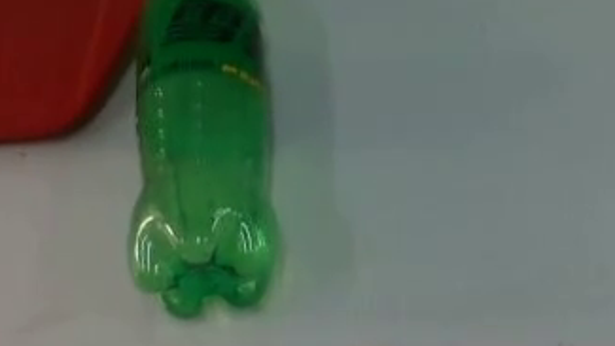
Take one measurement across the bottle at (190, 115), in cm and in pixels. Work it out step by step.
True span ≈ 5.7 cm
Edge pixels: (137, 115), (267, 115)
Span in the image = 267 − 137 = 130 px
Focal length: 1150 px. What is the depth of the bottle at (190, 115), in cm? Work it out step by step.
Distance from the camera = focal length × true span / span in the image = 1150 × 5.7 / 130 = 50.4 cm
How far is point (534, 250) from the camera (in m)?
0.52
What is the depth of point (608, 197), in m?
0.54
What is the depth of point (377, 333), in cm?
49.2
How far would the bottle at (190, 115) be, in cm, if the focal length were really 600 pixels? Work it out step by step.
Distance from the camera = focal length × true span / span in the image = 600 × 5.7 / 130 = 26.3 cm
